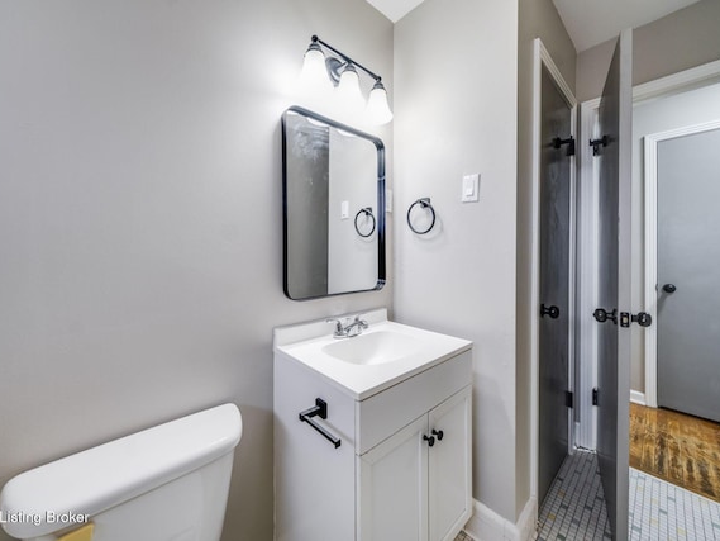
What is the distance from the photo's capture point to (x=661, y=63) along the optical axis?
1555 millimetres

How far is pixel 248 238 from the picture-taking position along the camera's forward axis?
1016 mm

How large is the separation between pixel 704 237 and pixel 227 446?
9.99ft

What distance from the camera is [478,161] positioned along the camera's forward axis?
1219 millimetres

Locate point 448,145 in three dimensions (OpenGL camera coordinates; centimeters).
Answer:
(39, 55, -132)

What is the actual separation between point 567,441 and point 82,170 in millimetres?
2534

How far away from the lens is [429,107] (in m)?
1.38

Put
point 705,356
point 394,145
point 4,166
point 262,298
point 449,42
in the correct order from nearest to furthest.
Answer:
1. point 4,166
2. point 262,298
3. point 449,42
4. point 394,145
5. point 705,356

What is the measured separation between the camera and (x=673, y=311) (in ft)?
7.18

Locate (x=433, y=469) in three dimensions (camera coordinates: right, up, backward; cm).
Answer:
(24, -66, -99)

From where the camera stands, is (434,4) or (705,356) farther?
(705,356)

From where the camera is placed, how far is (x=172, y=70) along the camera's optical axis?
0.85 m

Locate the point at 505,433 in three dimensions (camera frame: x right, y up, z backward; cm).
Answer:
(57, -64, -118)

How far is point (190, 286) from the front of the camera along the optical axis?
0.89 meters

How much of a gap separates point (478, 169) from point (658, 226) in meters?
1.96

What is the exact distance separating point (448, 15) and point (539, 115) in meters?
0.59

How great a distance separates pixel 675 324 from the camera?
2.19 m

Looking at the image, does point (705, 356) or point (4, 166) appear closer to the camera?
point (4, 166)

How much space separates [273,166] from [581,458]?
2.31 m

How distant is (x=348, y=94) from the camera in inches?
49.1

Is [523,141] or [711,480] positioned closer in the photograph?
[523,141]

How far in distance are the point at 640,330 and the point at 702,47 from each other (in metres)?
1.78

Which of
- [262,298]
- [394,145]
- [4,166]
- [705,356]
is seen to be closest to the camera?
[4,166]
